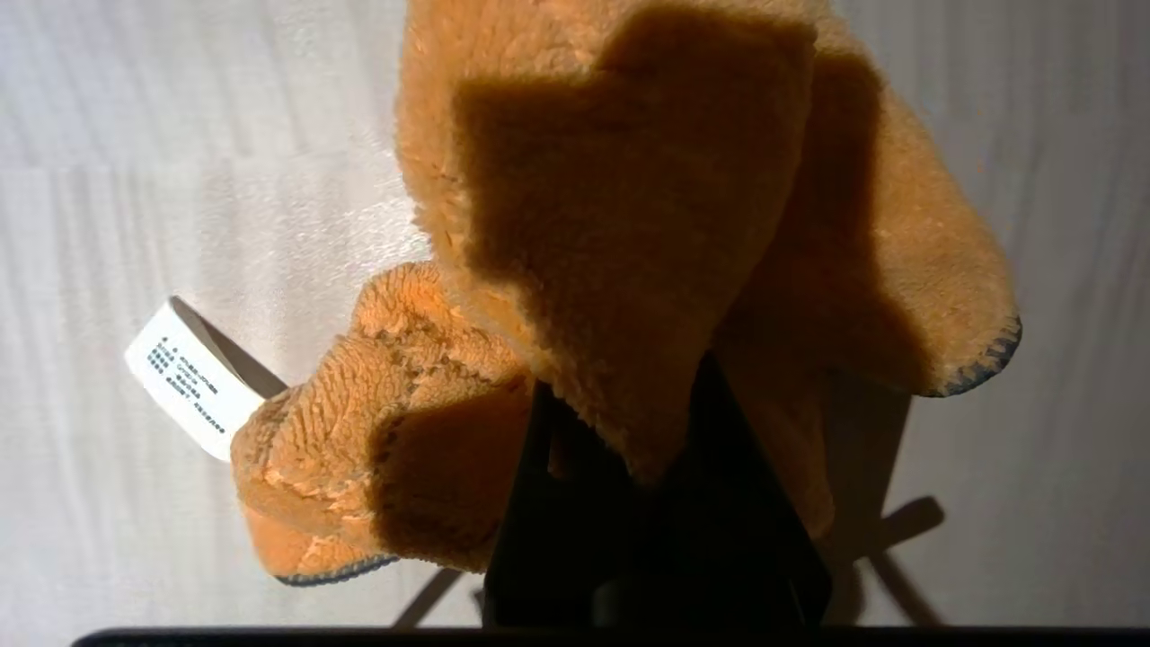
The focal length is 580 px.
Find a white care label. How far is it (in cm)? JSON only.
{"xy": [209, 385], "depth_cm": 15.0}
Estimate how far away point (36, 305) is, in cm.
14.4
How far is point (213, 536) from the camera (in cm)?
16.0
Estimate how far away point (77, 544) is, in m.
0.16
